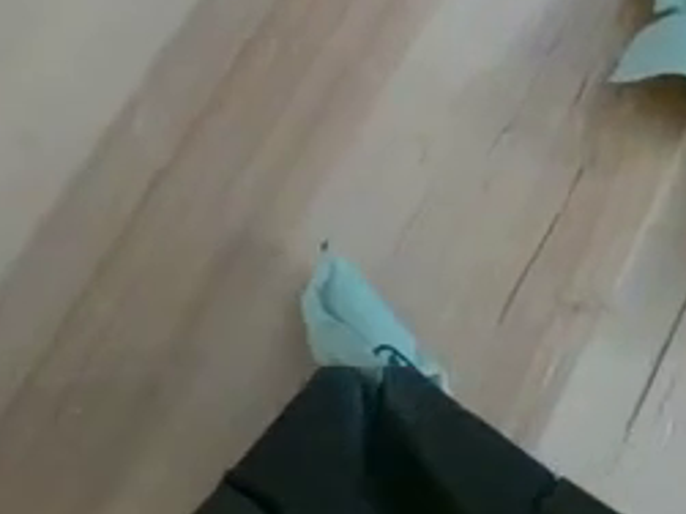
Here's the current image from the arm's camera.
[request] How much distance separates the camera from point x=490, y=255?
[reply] 126 millimetres
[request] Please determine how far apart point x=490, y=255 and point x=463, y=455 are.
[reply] 49 millimetres
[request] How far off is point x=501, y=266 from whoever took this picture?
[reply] 126 millimetres
